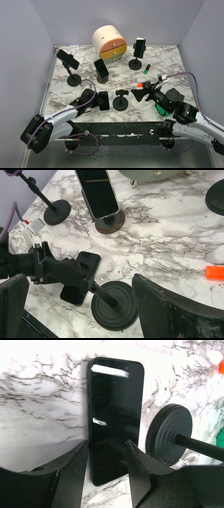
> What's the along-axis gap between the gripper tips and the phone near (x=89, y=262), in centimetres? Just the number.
22.2
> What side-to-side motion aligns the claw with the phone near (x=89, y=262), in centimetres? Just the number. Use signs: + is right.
1.8
